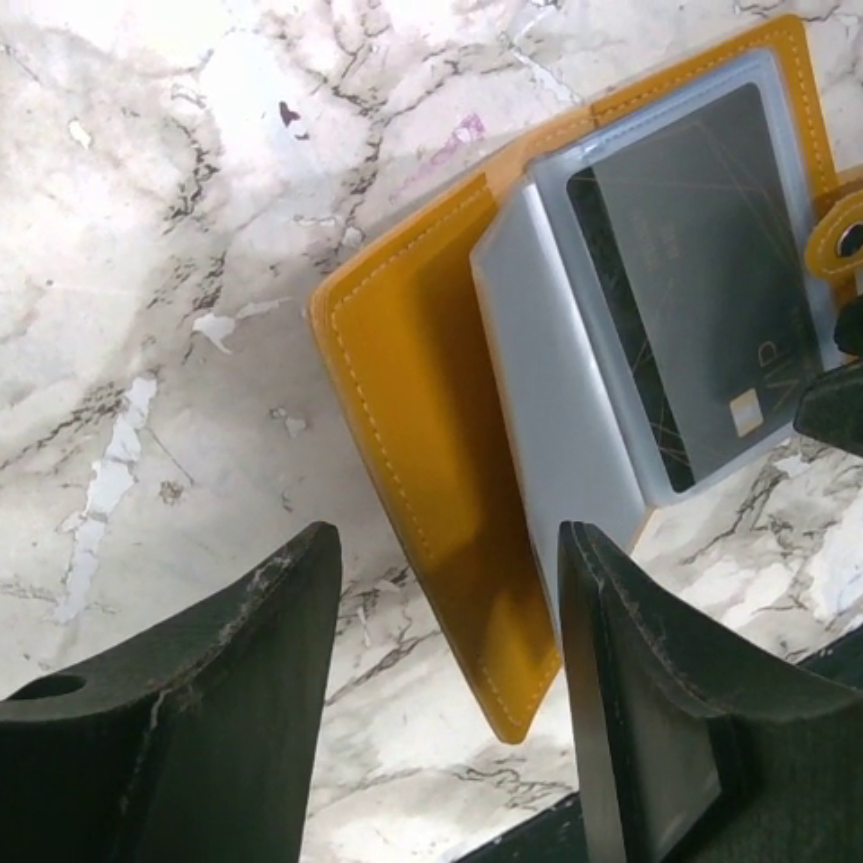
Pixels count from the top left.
How far is the card holder seen at (396, 319) from the end of the gripper fingers? Use inches. ~1.8 inches.
Figure out whether the dark VIP credit card seen at (682, 214) lies left or right of the hand. Right.
Forward distance along the approach axis, fingertips to the dark VIP credit card seen at (682, 214)? Use inches. ~2.8 inches.
